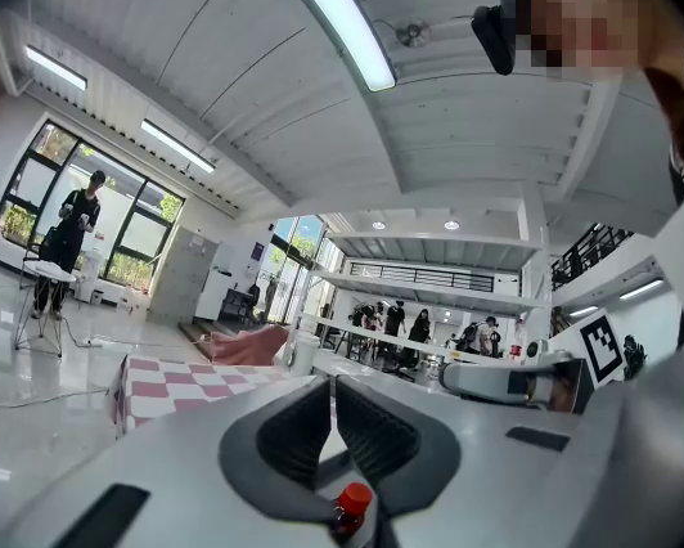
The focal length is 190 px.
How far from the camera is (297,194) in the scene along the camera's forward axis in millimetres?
3220

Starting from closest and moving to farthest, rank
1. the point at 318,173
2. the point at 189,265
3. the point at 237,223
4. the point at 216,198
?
the point at 318,173, the point at 189,265, the point at 216,198, the point at 237,223

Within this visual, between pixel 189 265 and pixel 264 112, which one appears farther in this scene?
pixel 189 265

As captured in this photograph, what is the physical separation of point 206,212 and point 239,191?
948 millimetres

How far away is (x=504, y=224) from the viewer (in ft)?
11.729

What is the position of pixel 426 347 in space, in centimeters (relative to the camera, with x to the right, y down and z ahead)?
(58.3, 50.4, 123.4)

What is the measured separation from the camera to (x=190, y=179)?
3.081 m

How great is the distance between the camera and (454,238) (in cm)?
142.6

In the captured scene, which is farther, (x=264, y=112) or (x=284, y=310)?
(x=284, y=310)

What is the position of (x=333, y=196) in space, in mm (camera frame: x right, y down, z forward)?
(-121, -1200, 2881)

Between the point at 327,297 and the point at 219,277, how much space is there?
2693 millimetres

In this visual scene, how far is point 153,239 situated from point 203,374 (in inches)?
161.35

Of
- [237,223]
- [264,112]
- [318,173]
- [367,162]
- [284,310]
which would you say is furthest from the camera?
[284,310]

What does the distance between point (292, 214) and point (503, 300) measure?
3.194 m

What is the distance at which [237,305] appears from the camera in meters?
4.285

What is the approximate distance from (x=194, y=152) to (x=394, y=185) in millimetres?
2608

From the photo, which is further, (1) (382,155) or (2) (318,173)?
(2) (318,173)

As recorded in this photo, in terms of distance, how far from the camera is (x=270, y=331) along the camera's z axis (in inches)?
65.40

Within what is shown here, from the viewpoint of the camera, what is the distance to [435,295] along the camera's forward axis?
59.41 inches

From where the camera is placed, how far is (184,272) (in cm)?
297.9

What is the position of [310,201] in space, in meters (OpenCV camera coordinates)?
(-0.515, -1.214, 3.103)

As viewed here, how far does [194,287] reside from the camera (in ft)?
10.412

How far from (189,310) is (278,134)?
342.1 cm
